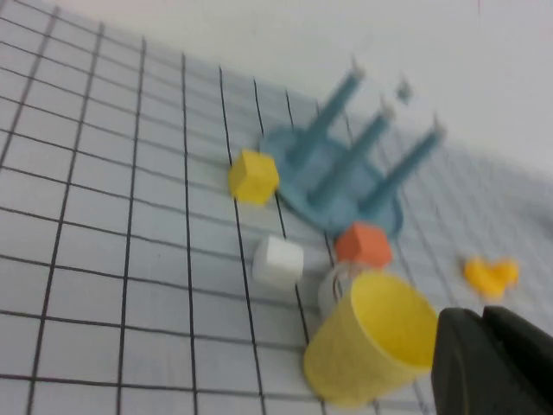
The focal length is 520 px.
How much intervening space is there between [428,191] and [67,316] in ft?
1.676

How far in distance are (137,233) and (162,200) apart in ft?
0.160

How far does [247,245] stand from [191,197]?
0.066 metres

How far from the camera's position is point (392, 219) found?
0.600 metres

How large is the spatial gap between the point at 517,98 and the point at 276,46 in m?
0.411

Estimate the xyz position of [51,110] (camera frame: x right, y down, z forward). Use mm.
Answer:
(-197, -89, 458)

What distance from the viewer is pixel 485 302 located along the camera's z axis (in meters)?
0.584

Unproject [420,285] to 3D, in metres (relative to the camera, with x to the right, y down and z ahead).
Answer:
(0.146, 0.075, 0.545)

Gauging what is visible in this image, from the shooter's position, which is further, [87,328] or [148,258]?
[148,258]

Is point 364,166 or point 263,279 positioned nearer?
point 263,279

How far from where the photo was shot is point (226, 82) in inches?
25.53

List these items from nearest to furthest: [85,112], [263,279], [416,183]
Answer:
[263,279], [85,112], [416,183]

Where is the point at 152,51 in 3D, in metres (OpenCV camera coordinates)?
(-0.146, -0.187, 0.612)

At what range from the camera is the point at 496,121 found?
857 mm

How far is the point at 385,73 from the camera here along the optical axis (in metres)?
0.736

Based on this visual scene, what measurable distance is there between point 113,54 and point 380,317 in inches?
15.60

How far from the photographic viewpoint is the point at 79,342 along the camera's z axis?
0.327 metres

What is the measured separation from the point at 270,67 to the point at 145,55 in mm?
166

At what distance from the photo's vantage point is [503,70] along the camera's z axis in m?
0.782

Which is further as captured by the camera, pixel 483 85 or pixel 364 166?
pixel 483 85

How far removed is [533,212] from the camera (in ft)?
2.752

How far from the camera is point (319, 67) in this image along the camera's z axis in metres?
0.703

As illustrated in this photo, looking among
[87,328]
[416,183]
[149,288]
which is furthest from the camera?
[416,183]
